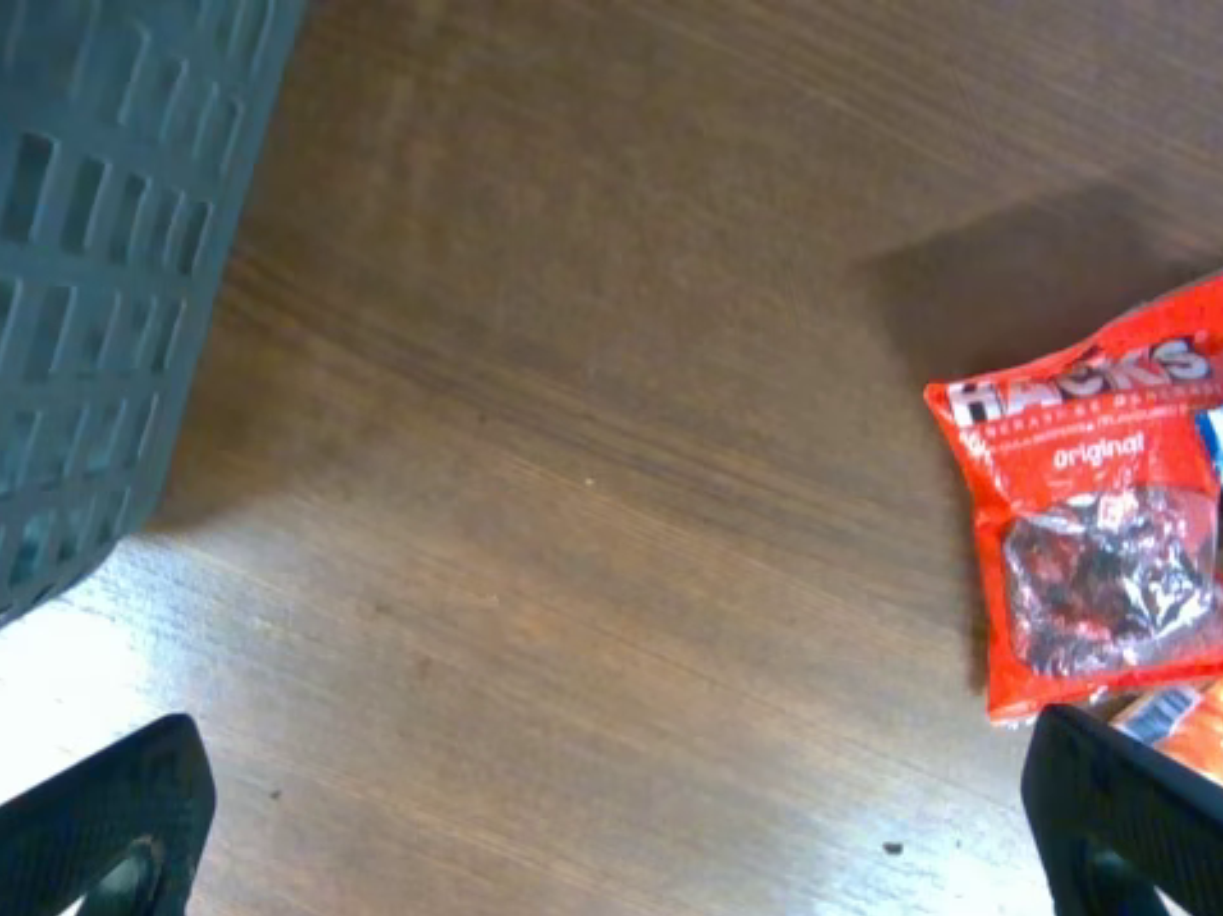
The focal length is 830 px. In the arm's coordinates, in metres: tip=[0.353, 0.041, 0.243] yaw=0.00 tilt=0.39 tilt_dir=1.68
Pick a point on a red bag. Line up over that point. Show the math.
Red bag: pixel (1068, 426)
Where the gripper would land: (650, 500)
Gap right in the image ~ 0.152 m
Gap up in the image ~ 0.035 m
Image right, in the arm's axes = (cos(yaw), sin(yaw)) = (cos(0.00), sin(0.00)) = (1.000, 0.000)
Image up, in the arm's axes = (-sin(yaw), cos(yaw)) = (0.000, 1.000)
Move = gap right * image right + gap up * image up = 0.152 * (1.000, 0.000) + 0.035 * (0.000, 1.000) = (0.152, 0.035) m
Target = tip + move = (0.353, 0.041) + (0.152, 0.035) = (0.505, 0.076) m
Distance to move = sqrt(0.152**2 + 0.035**2) = 0.156 m
Lined up before moving (within 0.02 m)? 0.156 >= 0.02, so no
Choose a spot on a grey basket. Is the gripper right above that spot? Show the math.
Grey basket: pixel (34, 129)
Where the gripper would land: (650, 500)
Gap right in the image ~ -0.146 m
Gap up in the image ~ 0.105 m
Image right, in the arm's axes = (cos(yaw), sin(yaw)) = (cos(0.00), sin(0.00)) = (1.000, 0.000)
Image up, in the arm's axes = (-sin(yaw), cos(yaw)) = (0.000, 1.000)
Move = gap right * image right + gap up * image up = -0.146 * (1.000, 0.000) + 0.105 * (0.000, 1.000) = (-0.146, 0.105) m
Target = tip + move = (0.353, 0.041) + (-0.146, 0.105) = (0.207, 0.146) m
Distance to move = sqrt((-0.146)**2 + 0.105**2) = 0.180 m
Lined up (within 0.02 m)? 0.180 >= 0.02, so no
